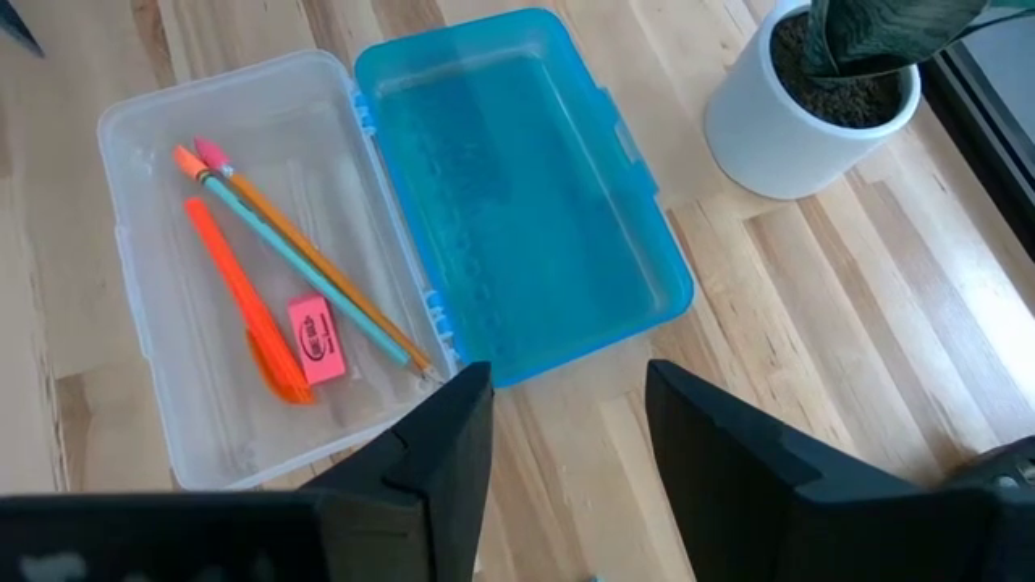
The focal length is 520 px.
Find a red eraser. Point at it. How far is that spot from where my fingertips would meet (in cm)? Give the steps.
Where the fingertips would meet: pixel (579, 381), depth ~ 10.9 cm
Red eraser: pixel (317, 343), depth ~ 27.7 cm
Ahead = object depth - fingertip depth = 27.7 - 10.9 = 16.8 cm
Right of the fingertips ~ -12.3 cm
Down from the fingertips ~ 0.9 cm
Distance = sqrt(ahead**2 + right**2 + down**2) = sqrt(16.8**2 + (-12.3)**2 + 0.9**2) = 20.8 cm
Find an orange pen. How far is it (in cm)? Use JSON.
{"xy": [256, 307], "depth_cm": 28.0}
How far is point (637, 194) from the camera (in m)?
0.32
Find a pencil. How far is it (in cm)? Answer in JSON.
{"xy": [308, 267], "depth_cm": 28.8}
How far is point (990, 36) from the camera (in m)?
0.39
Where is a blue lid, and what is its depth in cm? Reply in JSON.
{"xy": [518, 196], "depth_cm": 32.4}
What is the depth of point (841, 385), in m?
0.31
